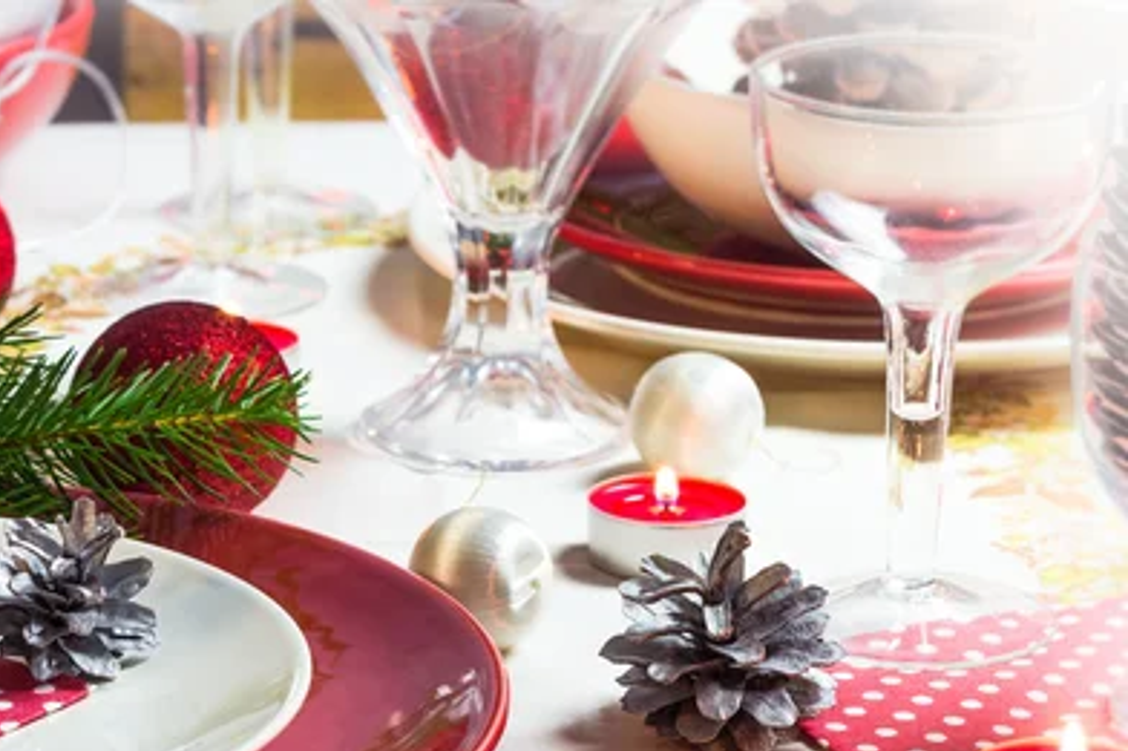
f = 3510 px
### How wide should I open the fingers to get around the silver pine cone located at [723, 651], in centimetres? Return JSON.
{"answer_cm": 4.8}

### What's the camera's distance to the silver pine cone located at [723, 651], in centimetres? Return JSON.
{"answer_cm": 76.6}

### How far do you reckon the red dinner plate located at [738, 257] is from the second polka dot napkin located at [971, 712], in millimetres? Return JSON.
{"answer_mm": 331}

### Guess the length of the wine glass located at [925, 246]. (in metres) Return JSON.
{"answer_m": 0.144}

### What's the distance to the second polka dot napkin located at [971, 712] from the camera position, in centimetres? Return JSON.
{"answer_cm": 78.0}

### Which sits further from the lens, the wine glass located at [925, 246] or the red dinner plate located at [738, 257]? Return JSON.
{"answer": "red dinner plate"}

